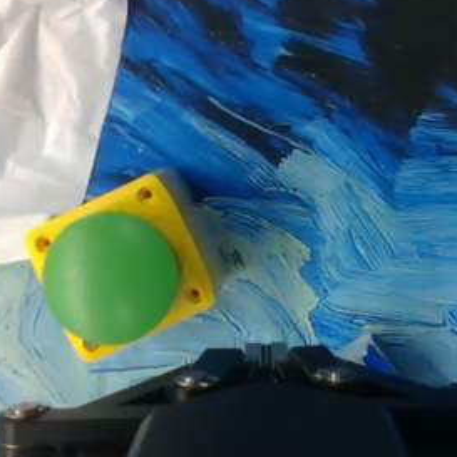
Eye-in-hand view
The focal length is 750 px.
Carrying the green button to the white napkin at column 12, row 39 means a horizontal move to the left in the frame.
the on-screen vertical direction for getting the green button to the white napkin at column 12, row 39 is up
